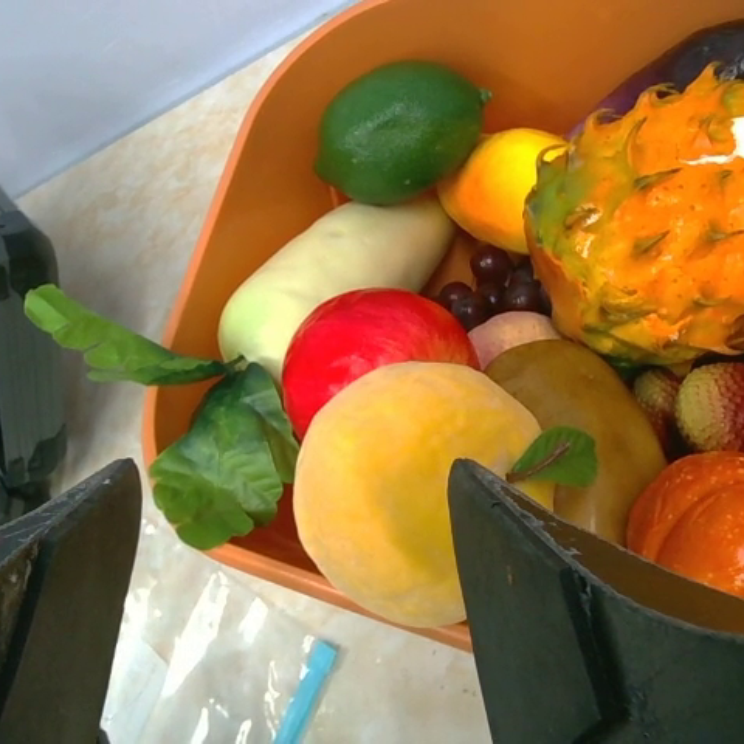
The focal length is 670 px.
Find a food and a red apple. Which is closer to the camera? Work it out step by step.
Food: pixel (738, 526), depth ≈ 16.2 cm
Red apple: pixel (377, 326), depth ≈ 25.1 cm
Comparison: 16.2 < 25.1
Closer: food
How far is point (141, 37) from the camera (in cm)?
64.3
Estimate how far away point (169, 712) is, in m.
0.44
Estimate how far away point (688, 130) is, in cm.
21.5
